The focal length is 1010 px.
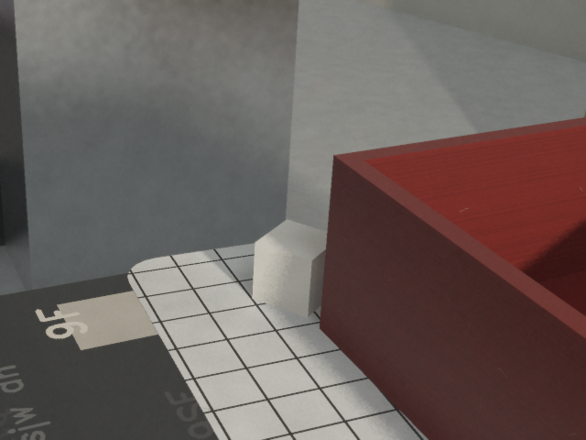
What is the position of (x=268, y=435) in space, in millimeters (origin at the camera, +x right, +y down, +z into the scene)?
(-8, 73, 342)

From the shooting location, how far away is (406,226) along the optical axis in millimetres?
336

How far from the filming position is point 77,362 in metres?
0.374

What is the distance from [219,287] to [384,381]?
96 millimetres

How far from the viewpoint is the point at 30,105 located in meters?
1.917

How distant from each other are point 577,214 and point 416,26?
3.976 meters

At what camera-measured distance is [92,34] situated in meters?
1.912

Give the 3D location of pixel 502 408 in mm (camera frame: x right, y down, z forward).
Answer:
(63, 57, 305)

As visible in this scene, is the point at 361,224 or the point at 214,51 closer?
the point at 361,224

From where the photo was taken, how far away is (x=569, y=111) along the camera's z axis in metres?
3.422

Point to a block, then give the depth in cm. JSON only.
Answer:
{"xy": [290, 268], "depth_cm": 40.7}

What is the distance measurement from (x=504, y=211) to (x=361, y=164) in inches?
3.22

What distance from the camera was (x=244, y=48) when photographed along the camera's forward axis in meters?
2.068

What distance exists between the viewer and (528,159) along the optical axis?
1.344 ft

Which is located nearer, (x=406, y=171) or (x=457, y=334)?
(x=457, y=334)

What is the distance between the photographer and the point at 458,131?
318.4 centimetres

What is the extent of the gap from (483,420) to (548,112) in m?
3.216
